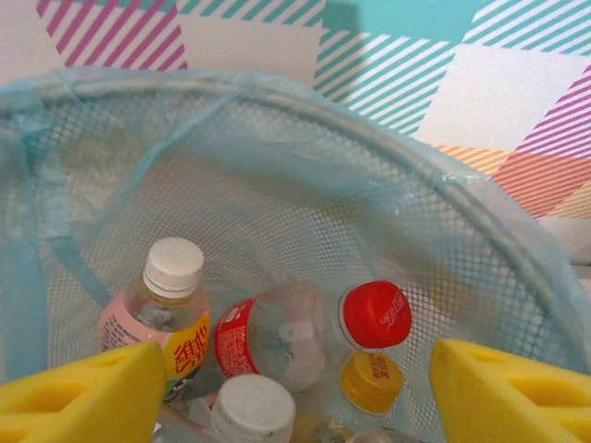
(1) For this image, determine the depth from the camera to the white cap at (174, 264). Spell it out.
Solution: Twenty centimetres
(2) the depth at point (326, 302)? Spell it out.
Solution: Twenty-one centimetres
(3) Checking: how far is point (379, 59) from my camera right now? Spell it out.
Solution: Twenty-four centimetres
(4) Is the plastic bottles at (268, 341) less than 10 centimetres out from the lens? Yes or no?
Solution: No
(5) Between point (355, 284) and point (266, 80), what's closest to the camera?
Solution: Point (266, 80)
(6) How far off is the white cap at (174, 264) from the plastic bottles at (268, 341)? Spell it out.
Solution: Seven centimetres
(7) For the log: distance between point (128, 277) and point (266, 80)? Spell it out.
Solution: Fourteen centimetres
